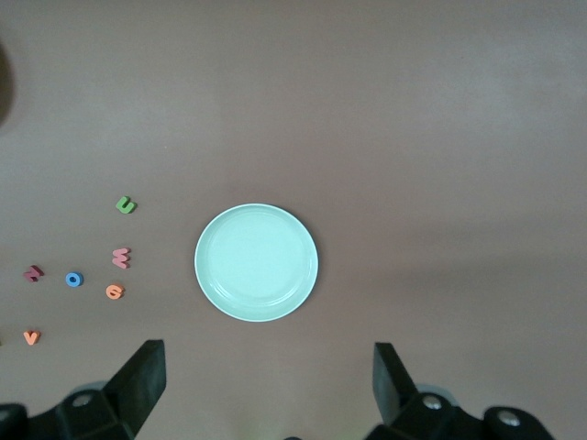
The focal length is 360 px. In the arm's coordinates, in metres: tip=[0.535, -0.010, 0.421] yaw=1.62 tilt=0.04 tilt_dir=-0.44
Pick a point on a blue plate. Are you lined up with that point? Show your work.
Blue plate: pixel (255, 261)
Going straight down, the gripper lands at: (291, 219)
Error right in the picture ≈ -0.062 m
Error up in the picture ≈ -0.074 m
Picture right, in the arm's axes = (cos(yaw), sin(yaw)) = (cos(1.62), sin(1.62)) = (-0.049, 0.999)
Picture up, in the arm's axes = (-sin(yaw), cos(yaw)) = (-0.999, -0.049)
Move = error right * picture right + error up * picture up = -0.062 * (-0.049, 0.999) + (-0.074) * (-0.999, -0.049) = (0.077, -0.058) m
New position = tip + move = (0.535, -0.010) + (0.077, -0.058) = (0.612, -0.068) m
Length of the move = sqrt(0.077^2 + (-0.058)^2) = 0.096 m
Lined up (within 0.02 m)? 0.096 >= 0.02, so no
